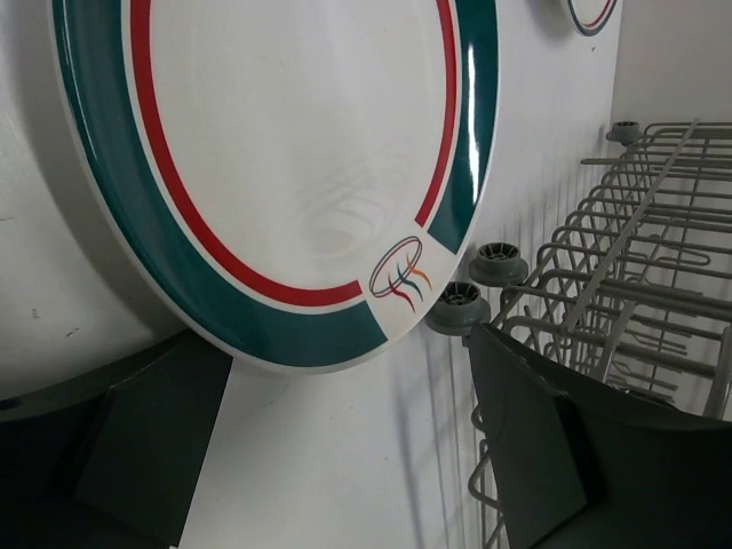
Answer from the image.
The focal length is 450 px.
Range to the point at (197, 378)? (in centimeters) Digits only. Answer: 12.1
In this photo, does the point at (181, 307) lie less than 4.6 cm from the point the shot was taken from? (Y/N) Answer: N
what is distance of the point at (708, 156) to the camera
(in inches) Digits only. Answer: 18.8
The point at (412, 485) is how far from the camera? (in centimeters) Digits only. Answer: 29.6
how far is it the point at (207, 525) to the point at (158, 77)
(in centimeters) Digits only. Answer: 15.1
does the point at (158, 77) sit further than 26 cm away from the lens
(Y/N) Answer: N
